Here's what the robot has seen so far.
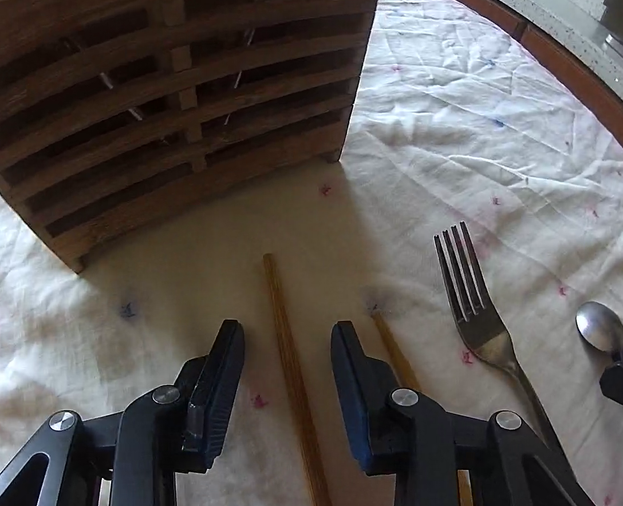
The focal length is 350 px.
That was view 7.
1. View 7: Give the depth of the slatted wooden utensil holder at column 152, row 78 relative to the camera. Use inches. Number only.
3.4
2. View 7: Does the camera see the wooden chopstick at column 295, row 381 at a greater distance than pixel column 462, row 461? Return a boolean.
True
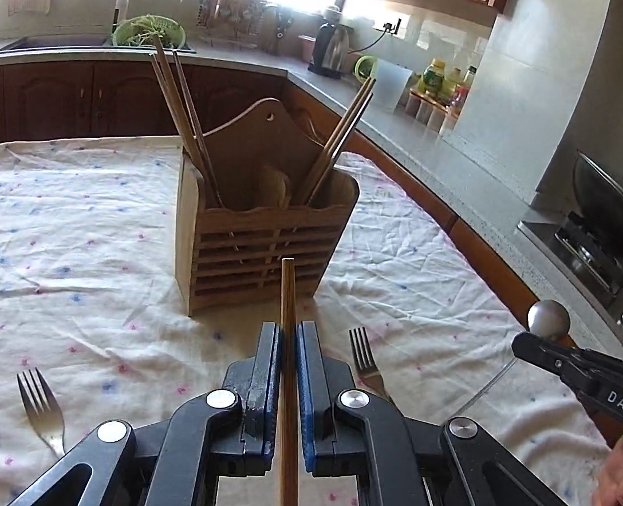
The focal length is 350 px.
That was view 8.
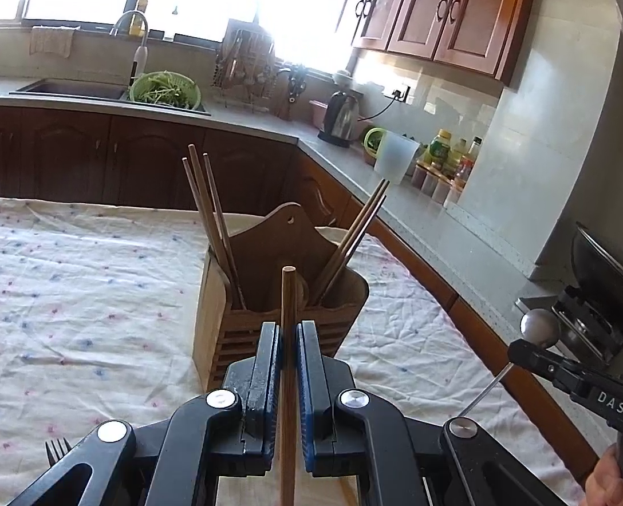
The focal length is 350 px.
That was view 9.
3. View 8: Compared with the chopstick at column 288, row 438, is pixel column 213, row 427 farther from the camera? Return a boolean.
False
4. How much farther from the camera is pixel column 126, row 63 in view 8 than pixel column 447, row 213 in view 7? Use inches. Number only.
31.1
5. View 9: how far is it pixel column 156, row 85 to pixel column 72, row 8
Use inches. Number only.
31.8
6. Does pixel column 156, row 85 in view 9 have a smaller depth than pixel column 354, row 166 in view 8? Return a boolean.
False
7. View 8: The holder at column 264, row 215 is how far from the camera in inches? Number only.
10.9
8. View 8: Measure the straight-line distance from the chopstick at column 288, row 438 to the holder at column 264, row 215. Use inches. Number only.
7.6
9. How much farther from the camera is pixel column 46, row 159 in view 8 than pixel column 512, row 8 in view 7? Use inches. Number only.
3.4
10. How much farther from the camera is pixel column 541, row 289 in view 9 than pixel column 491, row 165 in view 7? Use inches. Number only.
23.6
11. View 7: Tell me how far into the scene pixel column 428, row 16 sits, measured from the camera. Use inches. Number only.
11.8
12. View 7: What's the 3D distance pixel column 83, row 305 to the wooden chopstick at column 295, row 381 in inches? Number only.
3.6
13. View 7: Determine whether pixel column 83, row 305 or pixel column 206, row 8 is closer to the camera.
pixel column 206, row 8
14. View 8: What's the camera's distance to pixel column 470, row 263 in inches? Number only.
24.4
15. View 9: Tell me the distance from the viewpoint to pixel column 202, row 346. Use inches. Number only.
12.8
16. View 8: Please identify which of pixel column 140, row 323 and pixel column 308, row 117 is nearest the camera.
pixel column 140, row 323
